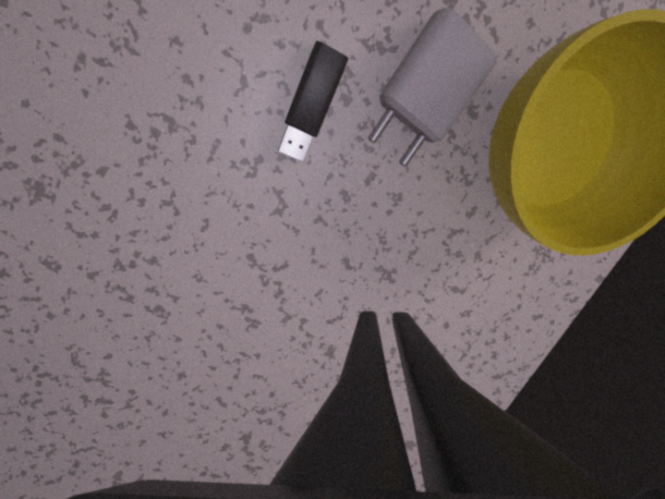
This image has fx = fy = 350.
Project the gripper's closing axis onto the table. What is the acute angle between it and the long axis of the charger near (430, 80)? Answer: approx. 56 degrees
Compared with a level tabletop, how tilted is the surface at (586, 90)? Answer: approx. 0 degrees
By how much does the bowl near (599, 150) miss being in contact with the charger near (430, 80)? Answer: approx. 1.2 centimeters
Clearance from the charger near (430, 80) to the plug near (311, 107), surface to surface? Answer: approx. 1.8 centimeters
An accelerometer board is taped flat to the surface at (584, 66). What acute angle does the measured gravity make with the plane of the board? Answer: approx. 42 degrees
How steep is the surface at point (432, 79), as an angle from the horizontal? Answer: approx. 0 degrees
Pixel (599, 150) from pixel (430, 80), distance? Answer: approx. 10.6 centimeters
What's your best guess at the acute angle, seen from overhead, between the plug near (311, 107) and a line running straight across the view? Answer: approx. 66 degrees
